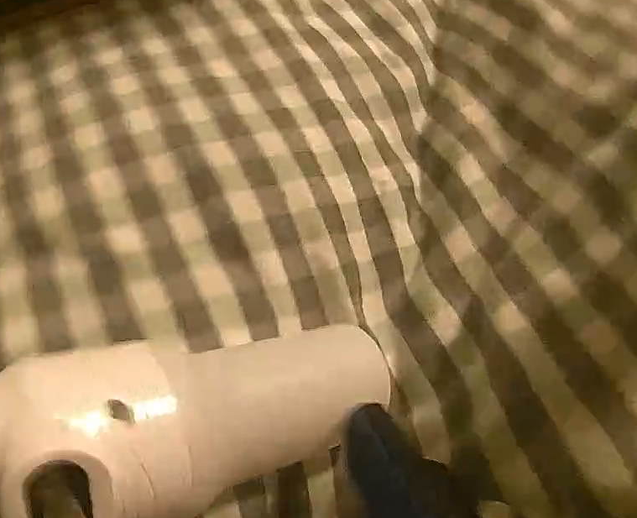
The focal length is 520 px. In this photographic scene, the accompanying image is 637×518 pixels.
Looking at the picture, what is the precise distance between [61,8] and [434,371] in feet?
0.693

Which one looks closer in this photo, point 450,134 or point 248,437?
point 248,437

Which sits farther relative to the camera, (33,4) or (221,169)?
(33,4)

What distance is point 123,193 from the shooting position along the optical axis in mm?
146

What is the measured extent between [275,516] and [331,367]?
4.2cm

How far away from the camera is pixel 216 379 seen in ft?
0.336

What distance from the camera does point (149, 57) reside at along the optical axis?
0.177 m

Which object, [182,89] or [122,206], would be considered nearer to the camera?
[122,206]

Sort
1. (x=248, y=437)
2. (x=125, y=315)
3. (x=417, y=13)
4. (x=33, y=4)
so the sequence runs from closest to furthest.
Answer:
(x=248, y=437)
(x=125, y=315)
(x=33, y=4)
(x=417, y=13)

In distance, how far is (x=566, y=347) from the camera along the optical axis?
127mm

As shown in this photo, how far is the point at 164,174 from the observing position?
0.152 meters

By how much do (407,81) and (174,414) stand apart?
0.550ft

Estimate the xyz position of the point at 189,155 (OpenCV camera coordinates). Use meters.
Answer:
(-0.040, -0.033, 0.157)

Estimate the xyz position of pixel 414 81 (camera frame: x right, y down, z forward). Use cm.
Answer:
(4.4, -7.3, 20.8)

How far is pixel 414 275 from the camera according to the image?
0.568ft

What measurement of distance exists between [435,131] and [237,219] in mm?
92

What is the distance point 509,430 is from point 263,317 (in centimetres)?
7.5

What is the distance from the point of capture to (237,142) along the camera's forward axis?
16.5 cm

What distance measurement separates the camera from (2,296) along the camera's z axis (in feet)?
0.414

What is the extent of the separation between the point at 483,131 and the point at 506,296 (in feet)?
0.221

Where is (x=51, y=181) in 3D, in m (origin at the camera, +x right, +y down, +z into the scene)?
(-0.081, -0.025, 0.143)

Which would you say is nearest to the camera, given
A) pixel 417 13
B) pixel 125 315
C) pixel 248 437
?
pixel 248 437

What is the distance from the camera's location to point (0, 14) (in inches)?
7.00
